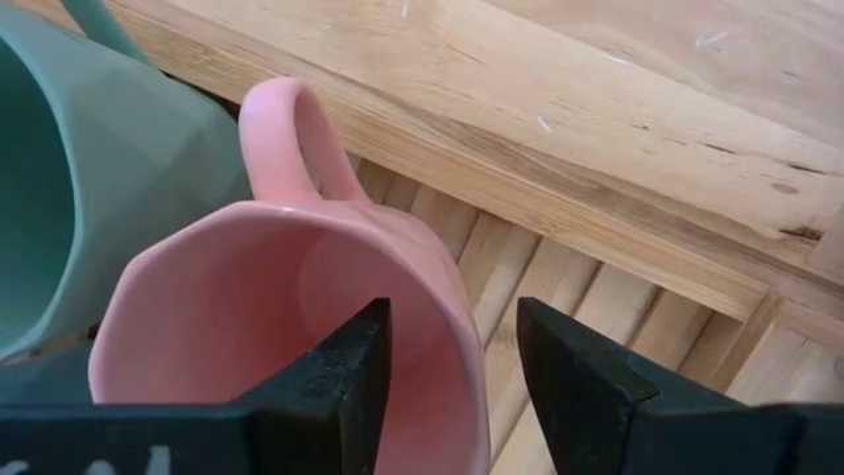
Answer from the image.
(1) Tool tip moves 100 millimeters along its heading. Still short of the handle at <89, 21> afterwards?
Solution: No
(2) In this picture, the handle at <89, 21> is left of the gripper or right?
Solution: I'd say left.
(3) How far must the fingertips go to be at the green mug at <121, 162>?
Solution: Something like 8.5 centimeters.
